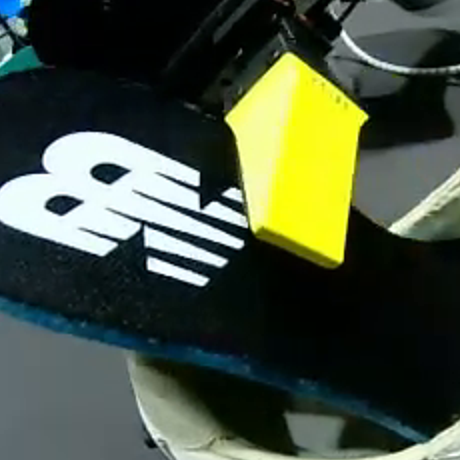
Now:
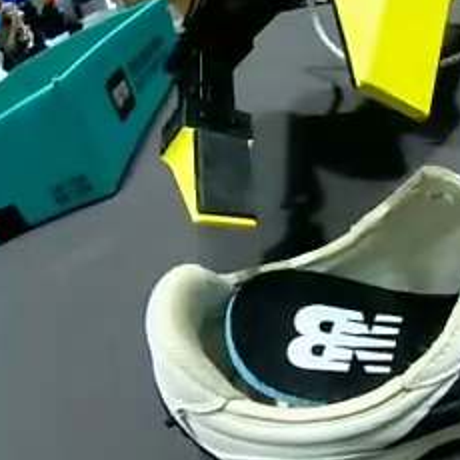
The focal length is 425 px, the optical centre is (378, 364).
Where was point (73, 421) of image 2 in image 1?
[50, 431]
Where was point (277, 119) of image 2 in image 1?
hidden
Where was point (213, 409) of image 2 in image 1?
[199, 446]
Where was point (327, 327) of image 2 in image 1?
moved
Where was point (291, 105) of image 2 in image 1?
hidden
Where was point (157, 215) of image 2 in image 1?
hidden
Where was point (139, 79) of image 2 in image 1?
hidden
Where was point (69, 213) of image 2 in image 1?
hidden
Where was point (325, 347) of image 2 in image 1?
moved
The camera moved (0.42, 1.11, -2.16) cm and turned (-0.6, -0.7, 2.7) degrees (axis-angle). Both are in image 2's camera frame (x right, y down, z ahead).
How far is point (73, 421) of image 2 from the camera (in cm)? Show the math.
In image 1: (50, 431)
Lens distortion: too large to triangulate
Depth ≈ 22.7 cm
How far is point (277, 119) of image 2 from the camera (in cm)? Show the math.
In image 1: hidden, so can't triangulate
Depth ≈ 37.8 cm
